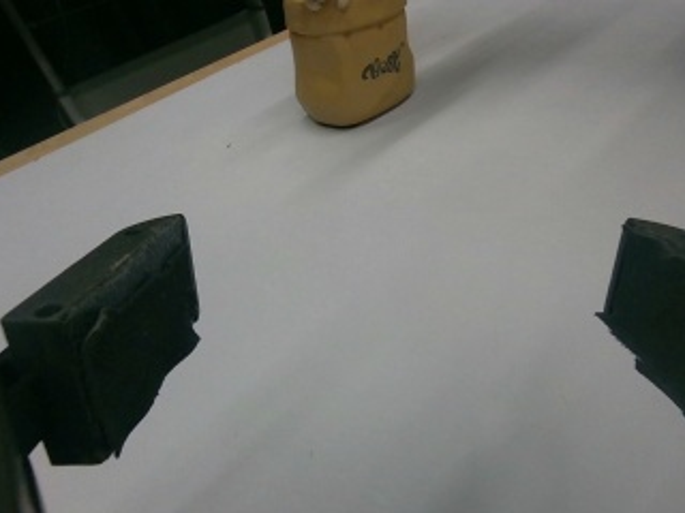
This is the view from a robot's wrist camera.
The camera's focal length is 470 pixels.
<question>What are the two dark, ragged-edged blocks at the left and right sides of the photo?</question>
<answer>The gripper's fingers</answer>
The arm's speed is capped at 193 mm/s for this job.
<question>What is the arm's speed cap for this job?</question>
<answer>193 mm/s</answer>
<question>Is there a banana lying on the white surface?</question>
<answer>No, there isn't.</answer>
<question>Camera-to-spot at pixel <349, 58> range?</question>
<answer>approx. 28.3 cm</answer>
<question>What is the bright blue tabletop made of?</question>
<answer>The tabletop is white rather than bright blue, and its material can't be told for sure from the photo.</answer>
